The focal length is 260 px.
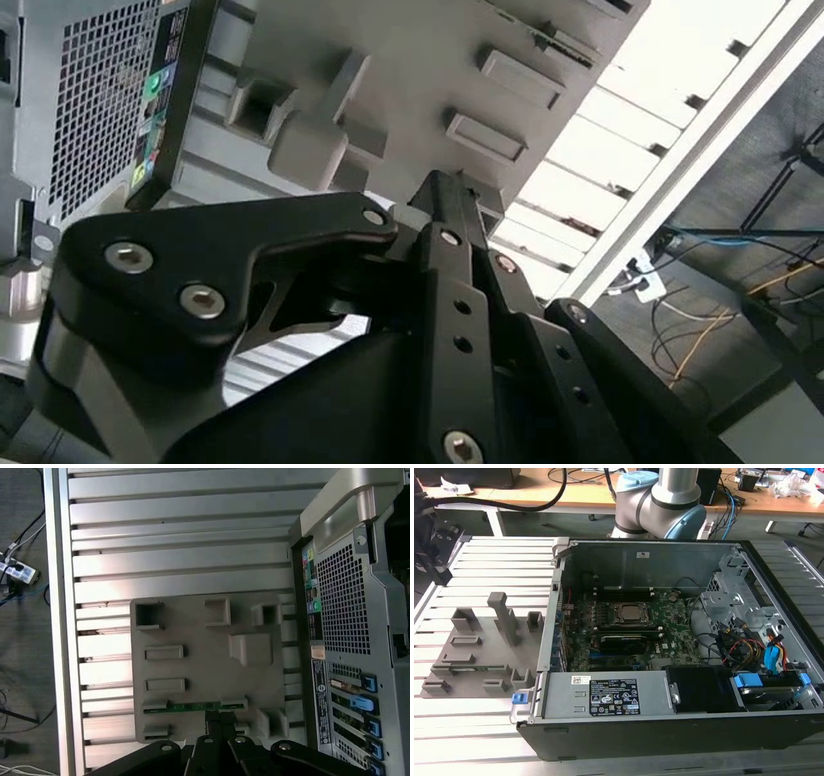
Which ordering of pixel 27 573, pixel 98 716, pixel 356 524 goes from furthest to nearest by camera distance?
pixel 27 573, pixel 98 716, pixel 356 524

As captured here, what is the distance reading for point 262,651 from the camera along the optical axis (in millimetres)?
230

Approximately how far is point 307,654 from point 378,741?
0.477 feet

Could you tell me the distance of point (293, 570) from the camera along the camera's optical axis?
0.36 m

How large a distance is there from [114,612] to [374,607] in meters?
0.32

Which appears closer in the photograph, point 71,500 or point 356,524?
point 356,524

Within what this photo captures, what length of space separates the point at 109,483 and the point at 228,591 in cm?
24.2

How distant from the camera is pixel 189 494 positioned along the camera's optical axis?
1.261ft

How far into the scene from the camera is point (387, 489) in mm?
216

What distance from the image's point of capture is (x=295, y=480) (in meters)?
0.39

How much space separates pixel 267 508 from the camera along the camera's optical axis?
1.254 ft

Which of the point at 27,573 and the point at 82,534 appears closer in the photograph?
the point at 82,534

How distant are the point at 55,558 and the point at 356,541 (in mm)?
386

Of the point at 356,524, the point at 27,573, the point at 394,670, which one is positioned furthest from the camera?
the point at 27,573

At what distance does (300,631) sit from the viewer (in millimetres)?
363

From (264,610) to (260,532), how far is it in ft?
0.40

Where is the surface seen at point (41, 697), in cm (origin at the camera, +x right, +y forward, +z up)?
(-75.6, 116.8, -33.3)

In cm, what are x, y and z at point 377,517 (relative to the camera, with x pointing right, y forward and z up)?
(15.4, 22.3, 9.6)

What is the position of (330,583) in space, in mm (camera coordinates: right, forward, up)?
(149, 295, 49)

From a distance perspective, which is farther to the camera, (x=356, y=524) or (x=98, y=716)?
(x=98, y=716)

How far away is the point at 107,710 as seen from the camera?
1.207 ft

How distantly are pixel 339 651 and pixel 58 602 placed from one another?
1.249 ft

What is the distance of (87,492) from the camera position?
0.38m
